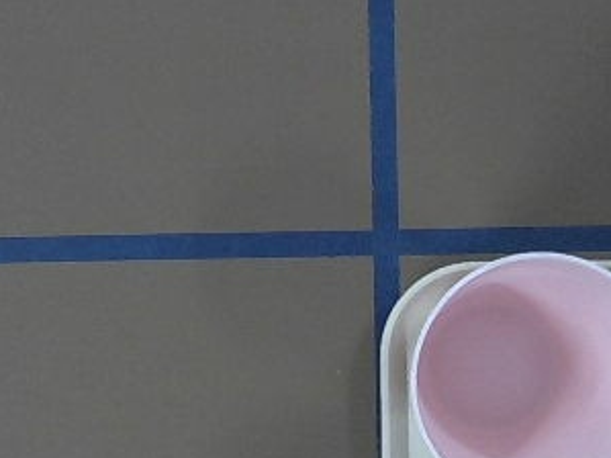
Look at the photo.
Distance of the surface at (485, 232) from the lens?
368 millimeters
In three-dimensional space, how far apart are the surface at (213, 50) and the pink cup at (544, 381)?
179 millimeters
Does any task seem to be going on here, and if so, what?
Unclear; nothing is being handled
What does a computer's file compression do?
It makes files smaller so they take up less storage space and are quicker to send.
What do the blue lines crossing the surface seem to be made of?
Adhesive tape
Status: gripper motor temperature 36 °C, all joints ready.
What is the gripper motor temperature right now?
36 °C
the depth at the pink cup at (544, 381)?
355 millimeters
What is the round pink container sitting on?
A pale, round-cornered tray
